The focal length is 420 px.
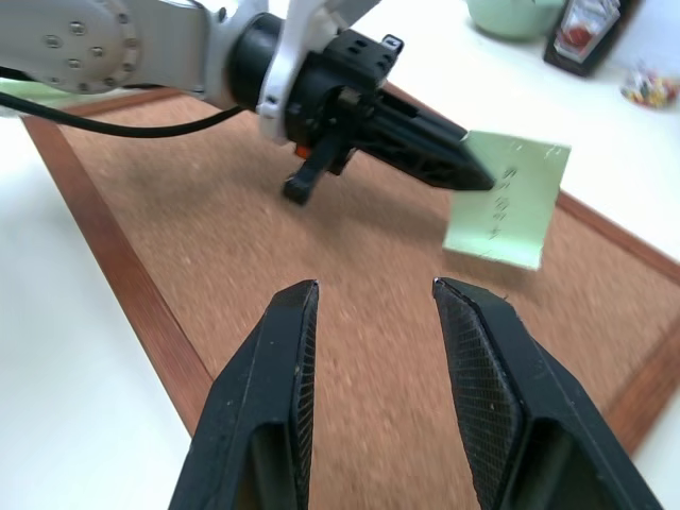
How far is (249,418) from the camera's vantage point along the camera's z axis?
5.8cm

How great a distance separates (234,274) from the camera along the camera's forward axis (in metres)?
0.221

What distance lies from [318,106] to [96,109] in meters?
0.212

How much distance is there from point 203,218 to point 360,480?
164 mm

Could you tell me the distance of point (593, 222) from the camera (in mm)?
286

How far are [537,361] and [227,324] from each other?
0.159 metres

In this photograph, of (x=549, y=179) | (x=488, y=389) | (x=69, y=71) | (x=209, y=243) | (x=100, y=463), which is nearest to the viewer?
(x=488, y=389)

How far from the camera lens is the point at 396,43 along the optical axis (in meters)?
0.209

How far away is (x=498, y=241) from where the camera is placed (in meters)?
0.226

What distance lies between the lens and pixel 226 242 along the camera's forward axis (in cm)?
23.5

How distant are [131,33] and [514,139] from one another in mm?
181

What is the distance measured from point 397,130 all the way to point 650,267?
196 mm

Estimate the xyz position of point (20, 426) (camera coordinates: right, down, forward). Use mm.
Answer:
(-127, 69, 166)

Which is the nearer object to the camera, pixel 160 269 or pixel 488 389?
pixel 488 389

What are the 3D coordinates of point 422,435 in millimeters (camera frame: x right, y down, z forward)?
(36, 75, 175)

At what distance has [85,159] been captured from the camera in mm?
269

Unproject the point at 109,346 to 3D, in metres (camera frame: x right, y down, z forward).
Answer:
(-0.103, 0.042, 0.190)

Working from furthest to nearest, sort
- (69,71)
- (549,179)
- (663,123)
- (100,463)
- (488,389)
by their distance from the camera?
(663,123), (549,179), (69,71), (100,463), (488,389)

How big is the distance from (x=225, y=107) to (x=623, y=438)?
0.808ft

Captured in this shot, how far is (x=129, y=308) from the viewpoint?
0.655 ft

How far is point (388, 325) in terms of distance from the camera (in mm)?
210

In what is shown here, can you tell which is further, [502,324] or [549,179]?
[549,179]

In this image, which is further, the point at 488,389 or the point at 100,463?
the point at 100,463
